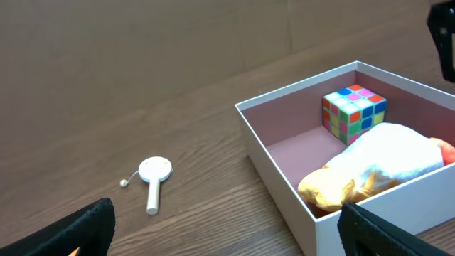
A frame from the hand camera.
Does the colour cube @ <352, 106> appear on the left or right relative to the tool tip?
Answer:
right
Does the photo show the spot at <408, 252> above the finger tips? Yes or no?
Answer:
No
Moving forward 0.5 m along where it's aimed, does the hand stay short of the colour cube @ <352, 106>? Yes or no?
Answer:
No
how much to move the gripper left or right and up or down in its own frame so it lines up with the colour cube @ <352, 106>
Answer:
Right by 0.164 m; down by 0.035 m
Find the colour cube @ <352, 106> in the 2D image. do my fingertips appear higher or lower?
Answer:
Lower
